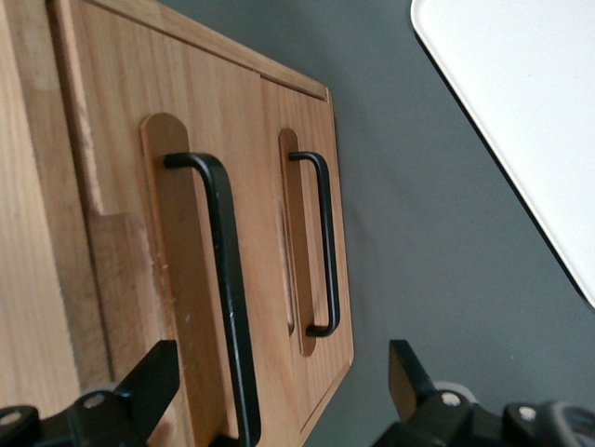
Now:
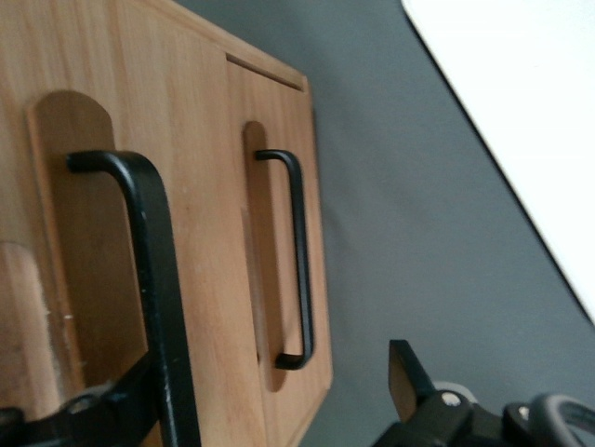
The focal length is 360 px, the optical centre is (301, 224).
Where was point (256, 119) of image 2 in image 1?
[289, 127]
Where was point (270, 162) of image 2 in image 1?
[300, 162]
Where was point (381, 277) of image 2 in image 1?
[397, 263]
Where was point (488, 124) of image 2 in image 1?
[489, 126]
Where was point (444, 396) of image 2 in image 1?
on the gripper
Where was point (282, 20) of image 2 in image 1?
[306, 38]
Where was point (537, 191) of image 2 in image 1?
[534, 184]
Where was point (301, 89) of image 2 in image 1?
[324, 100]
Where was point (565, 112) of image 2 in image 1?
[557, 114]
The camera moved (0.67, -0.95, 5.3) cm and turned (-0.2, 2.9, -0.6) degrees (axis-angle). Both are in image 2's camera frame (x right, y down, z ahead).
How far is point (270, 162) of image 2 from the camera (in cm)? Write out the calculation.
Match in image 1: (300, 162)
Lens distortion: small
Without the rotation = (300, 162) rotated by (0.2, -2.9, 0.6) degrees = (282, 161)
Disparity in x = 282 − 270 = 12 px
Pixels from centre = 282 − 301 = -19 px
Depth = (focal length × move right − pixels from centre × move ahead) ÷ disparity = (360 × 0.67 − (-19) × 5.3) ÷ 12 = (241.2 − (-100.7)) ÷ 12 = 341.9 ÷ 12 = 28.5 cm
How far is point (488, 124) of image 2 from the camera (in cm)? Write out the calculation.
Match in image 1: (489, 126)
Lens distortion: small
Without the rotation = (489, 126) rotated by (0.2, -2.9, 0.6) degrees = (468, 129)
Disparity in x = 468 − 488 = -20 px
Pixels from centre = 468 − 301 = 167 px
Depth = (focal length × move right − pixels from centre × move ahead) ÷ disparity = (360 × 0.67 − 167 × 5.3) ÷ (-20) = (241.2 − 885.1) ÷ (-20) = -643.9 ÷ (-20) = 32.2 cm
